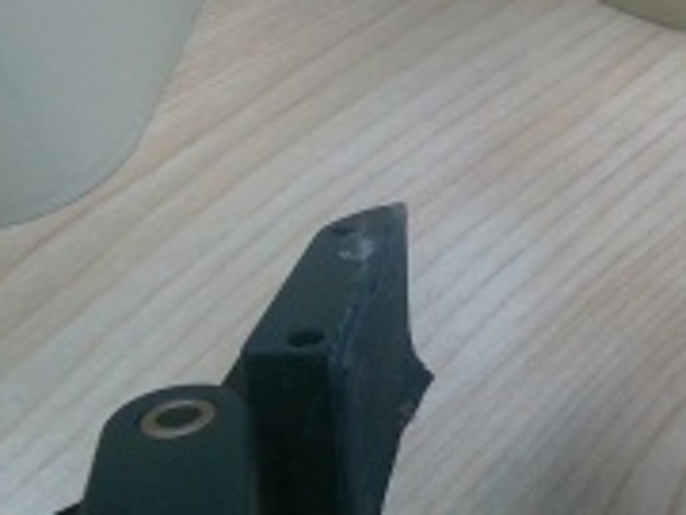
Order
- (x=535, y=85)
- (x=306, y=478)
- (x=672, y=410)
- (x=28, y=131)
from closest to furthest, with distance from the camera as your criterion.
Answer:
(x=306, y=478)
(x=672, y=410)
(x=28, y=131)
(x=535, y=85)

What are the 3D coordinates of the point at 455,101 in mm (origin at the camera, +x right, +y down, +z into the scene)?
(24, -33, 173)

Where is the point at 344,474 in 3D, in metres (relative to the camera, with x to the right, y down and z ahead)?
(0.000, 0.019, 0.075)

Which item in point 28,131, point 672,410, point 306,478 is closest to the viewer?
point 306,478

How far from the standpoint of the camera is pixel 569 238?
0.488 ft

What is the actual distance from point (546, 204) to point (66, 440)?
0.297 ft

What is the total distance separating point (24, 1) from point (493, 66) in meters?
0.09

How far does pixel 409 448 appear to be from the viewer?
0.13 meters

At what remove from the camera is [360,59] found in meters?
0.18

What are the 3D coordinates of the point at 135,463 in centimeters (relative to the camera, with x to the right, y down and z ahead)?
(-1.5, 1.5, 6.6)

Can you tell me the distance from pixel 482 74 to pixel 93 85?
0.250ft

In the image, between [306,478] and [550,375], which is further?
[550,375]

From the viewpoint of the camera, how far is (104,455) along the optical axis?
0.07 meters

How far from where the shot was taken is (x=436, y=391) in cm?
13.5

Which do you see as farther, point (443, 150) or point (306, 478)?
point (443, 150)

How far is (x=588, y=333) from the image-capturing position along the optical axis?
0.14m

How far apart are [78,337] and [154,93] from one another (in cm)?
5.5

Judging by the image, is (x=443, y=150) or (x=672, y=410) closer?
(x=672, y=410)

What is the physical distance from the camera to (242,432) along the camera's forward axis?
6.8 cm

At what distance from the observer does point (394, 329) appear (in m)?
0.09

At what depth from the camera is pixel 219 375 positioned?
0.14 meters

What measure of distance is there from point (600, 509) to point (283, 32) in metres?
0.12

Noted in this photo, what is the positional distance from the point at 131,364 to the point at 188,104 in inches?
2.37
